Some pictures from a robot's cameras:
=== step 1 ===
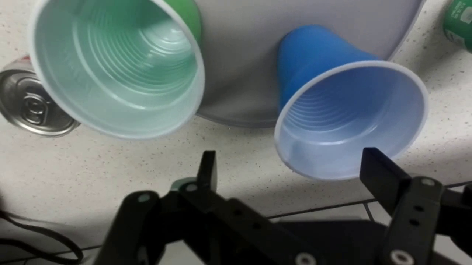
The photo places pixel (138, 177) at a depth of 36.1 centimeters.
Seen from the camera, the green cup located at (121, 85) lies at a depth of 18.1 centimeters.
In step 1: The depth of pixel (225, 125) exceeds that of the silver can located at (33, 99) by 13.5 centimeters.
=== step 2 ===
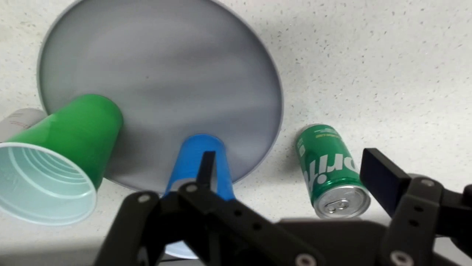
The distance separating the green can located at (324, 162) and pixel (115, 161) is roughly 25.7 centimeters.
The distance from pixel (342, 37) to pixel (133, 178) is 30.4 centimeters.
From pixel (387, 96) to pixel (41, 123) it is 34.6 centimeters.
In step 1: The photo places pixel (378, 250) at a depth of 7.6 centimeters.
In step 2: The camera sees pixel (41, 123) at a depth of 22.9 centimeters.
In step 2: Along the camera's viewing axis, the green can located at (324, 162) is 27.2 centimeters out.
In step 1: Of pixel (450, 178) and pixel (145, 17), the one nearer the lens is pixel (145, 17).
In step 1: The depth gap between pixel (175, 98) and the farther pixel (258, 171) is 16.5 centimeters.
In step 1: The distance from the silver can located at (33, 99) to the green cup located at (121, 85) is 5.3 centimeters.
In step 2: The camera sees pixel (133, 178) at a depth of 36.4 centimeters.
